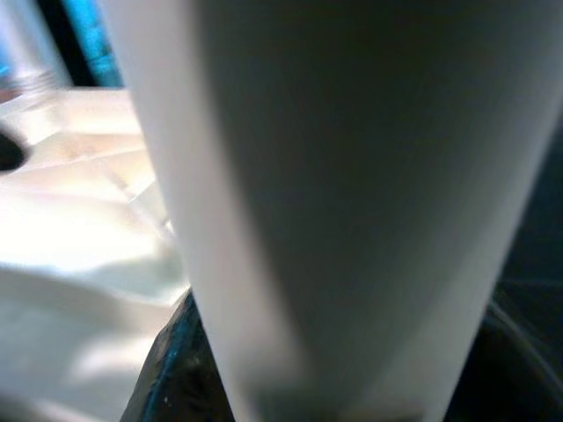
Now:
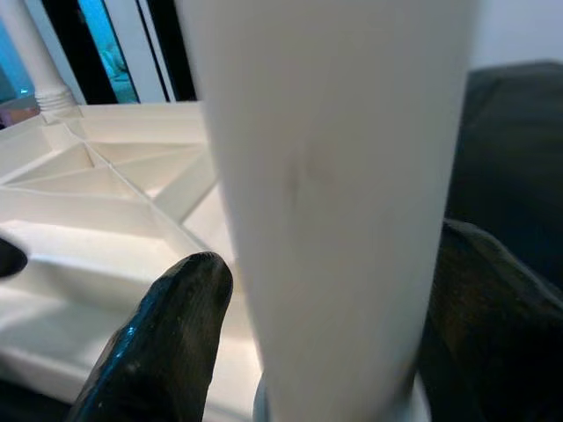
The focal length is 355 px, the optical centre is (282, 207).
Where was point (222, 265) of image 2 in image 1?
on the gripper
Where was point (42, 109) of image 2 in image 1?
[20, 93]
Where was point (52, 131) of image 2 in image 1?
[30, 117]
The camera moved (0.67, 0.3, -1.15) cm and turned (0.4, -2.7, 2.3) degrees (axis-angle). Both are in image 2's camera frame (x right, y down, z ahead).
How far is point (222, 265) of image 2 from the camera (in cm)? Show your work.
Match in image 1: it moves with the camera, so can't triangulate
Estimated depth ~ 9.0 cm
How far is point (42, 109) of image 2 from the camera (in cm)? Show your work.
Match in image 1: (20, 93)
Lens distortion: small
Without the rotation = (20, 93) rotated by (-0.4, 2.7, -2.3) degrees = (41, 109)
Disparity in x = 41 - 42 = -1 px, too small to triangulate
Estimated depth ~ 44.6 cm
